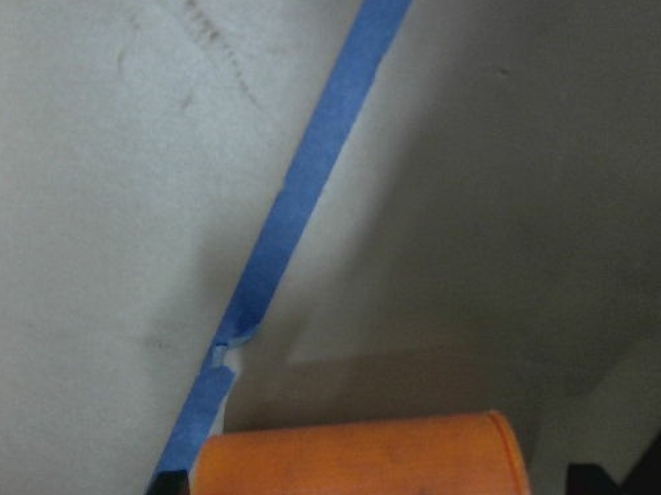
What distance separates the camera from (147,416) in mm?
178

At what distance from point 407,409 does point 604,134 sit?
0.301ft

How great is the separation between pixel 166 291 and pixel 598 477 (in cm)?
11.4

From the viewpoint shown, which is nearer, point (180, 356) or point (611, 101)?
point (611, 101)

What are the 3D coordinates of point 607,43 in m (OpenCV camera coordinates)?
(0.064, -0.047, 0.144)

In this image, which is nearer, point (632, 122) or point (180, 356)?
point (632, 122)

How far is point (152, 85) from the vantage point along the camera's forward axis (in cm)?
14.5

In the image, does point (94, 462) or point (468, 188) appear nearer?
point (468, 188)

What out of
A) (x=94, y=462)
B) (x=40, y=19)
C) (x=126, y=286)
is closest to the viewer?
(x=40, y=19)

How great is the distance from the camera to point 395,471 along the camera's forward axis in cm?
14.8

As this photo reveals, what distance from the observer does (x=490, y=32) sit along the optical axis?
142 millimetres

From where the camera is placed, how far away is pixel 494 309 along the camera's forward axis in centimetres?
16.8

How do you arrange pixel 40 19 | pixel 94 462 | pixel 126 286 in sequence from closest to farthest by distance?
pixel 40 19
pixel 126 286
pixel 94 462

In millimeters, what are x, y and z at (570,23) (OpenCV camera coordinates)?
(55, -51, 142)

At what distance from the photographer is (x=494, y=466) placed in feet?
0.48

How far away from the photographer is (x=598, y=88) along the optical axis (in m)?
0.15

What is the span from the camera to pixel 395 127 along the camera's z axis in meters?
0.15

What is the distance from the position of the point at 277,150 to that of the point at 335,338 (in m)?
0.06

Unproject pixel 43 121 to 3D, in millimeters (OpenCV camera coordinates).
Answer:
(-69, -30, 148)

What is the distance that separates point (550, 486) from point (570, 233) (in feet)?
0.27

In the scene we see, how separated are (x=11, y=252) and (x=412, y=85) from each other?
0.11 meters

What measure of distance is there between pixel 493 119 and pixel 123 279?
0.10 meters

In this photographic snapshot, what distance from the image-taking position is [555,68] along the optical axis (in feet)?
0.48
